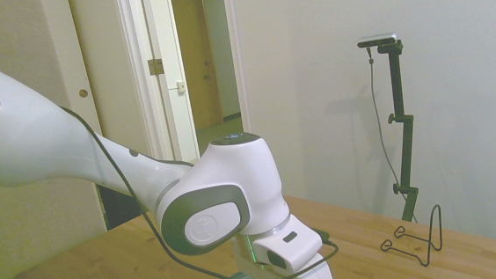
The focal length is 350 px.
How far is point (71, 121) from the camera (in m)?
0.387
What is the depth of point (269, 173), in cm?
46.1
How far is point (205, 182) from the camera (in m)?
0.431
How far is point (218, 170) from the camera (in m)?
0.438
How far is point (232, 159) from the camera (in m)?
0.440
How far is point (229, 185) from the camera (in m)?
0.434
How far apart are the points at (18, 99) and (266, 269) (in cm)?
38.8
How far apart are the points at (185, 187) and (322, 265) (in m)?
0.208
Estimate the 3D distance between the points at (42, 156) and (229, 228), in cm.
21.7
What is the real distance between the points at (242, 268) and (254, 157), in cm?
24.7
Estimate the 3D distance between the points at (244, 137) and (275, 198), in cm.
9.3
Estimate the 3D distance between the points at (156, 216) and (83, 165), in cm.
11.3
